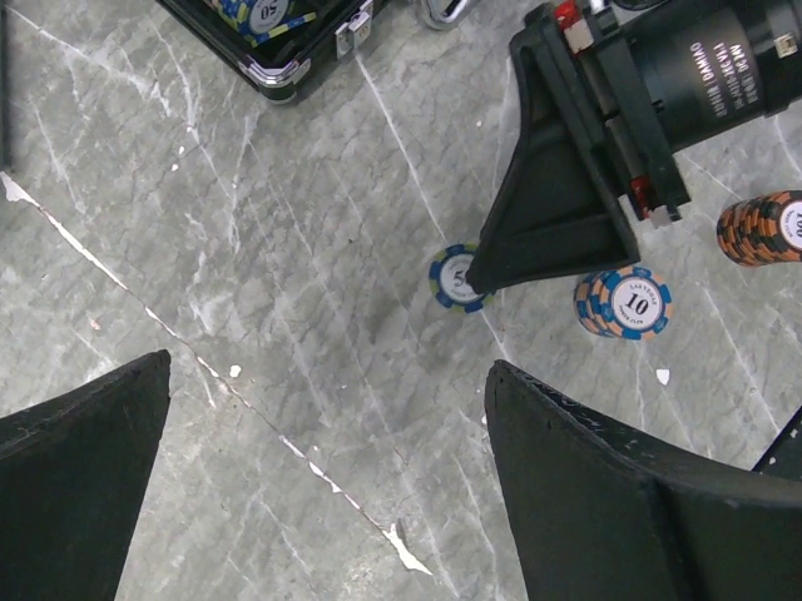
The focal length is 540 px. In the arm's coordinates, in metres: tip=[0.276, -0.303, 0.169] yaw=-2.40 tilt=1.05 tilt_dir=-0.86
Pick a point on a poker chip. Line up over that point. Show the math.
Poker chip: pixel (780, 228)
Going straight down, the gripper lands at: (322, 379)
Offset right in the image ≈ 0.247 m
Offset up in the image ≈ 0.082 m
Image right, in the arm's axes = (cos(yaw), sin(yaw)) = (cos(-2.40), sin(-2.40)) = (-0.737, -0.675)
Image up, in the arm's axes = (-sin(yaw), cos(yaw)) = (0.675, -0.737)
Move = offset right × image right + offset up × image up = 0.247 × (-0.737, -0.675) + 0.082 × (0.675, -0.737) = (-0.127, -0.227) m
Goal = tip + move = (0.276, -0.303) + (-0.127, -0.227) = (0.149, -0.530) m
Length of the move = √((-0.127)² + (-0.227)²) = 0.260 m
Lined up before moving (within 0.02 m)? 0.260 ≥ 0.02, so no
